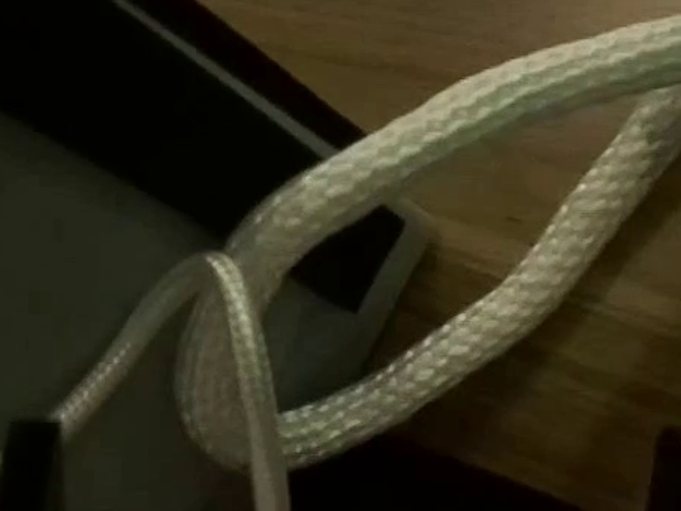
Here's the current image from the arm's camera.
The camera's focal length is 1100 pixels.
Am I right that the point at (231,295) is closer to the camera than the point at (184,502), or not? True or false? True.
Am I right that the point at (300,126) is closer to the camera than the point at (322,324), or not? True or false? True.
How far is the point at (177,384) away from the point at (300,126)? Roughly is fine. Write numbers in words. Six centimetres.
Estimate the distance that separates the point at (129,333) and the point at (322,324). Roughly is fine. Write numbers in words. Seven centimetres.
